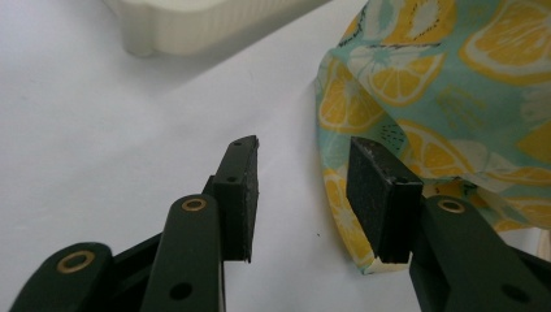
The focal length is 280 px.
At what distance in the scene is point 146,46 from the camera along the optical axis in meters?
0.148

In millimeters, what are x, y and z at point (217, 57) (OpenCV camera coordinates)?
(-36, -61, 174)

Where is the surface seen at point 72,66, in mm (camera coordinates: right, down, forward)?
(-103, -45, 141)

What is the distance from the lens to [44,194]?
0.118m

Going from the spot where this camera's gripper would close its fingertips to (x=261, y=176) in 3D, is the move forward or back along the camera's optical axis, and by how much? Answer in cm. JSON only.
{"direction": "forward", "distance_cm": 4.2}

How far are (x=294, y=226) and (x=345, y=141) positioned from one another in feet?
0.180

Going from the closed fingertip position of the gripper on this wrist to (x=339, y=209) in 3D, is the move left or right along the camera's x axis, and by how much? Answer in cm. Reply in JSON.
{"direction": "right", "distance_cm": 2.5}

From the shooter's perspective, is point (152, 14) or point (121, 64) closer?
point (152, 14)

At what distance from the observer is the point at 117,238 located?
121 mm

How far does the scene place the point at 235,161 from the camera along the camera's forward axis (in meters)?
0.089

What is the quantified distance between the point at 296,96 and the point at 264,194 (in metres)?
0.070

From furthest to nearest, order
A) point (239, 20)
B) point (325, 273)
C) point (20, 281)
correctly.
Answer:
1. point (239, 20)
2. point (325, 273)
3. point (20, 281)

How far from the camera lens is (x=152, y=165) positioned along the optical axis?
5.41 inches

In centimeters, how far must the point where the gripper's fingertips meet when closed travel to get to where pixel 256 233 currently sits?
4.7

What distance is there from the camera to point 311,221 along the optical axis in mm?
156

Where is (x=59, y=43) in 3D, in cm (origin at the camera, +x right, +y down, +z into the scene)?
(-11.1, -5.8, 14.3)

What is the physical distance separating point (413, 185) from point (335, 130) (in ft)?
0.295

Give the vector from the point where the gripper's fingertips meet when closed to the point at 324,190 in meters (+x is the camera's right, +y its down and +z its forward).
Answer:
(0.019, 0.013, 0.051)

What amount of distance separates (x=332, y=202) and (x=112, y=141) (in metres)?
0.115

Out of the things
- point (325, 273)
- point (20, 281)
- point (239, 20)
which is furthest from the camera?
point (239, 20)

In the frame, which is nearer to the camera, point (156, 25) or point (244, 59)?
point (156, 25)

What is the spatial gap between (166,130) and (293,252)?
9.1 cm

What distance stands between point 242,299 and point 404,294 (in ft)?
0.311

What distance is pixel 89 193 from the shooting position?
0.124 metres

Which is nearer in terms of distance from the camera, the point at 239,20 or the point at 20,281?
the point at 20,281

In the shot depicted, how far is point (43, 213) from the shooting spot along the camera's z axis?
11.5 centimetres

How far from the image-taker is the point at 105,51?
150 millimetres
